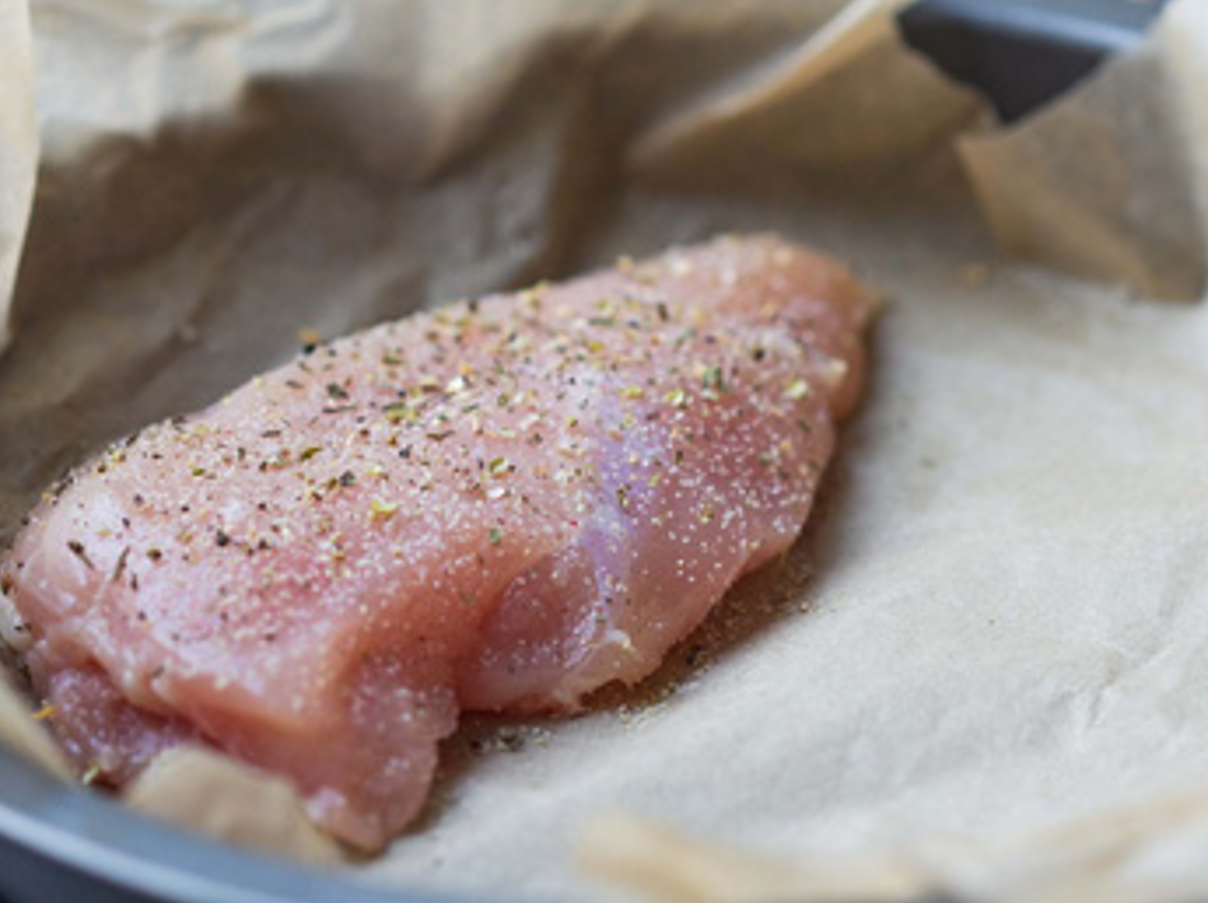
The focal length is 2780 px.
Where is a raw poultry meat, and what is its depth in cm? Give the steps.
Pixel: (439, 526)
Endpoints: (40, 687), (859, 344)
Size in the image = √((859 - 40)² + (687 - 344)²) = 888 px
Actual size ≈ 15.5 cm
Depth = focal length × actual size / size in the image = 2780 × 15.5 / 888 = 48.5 cm
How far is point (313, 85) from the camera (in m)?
0.59
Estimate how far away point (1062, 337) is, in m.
0.60
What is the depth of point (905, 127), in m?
0.63
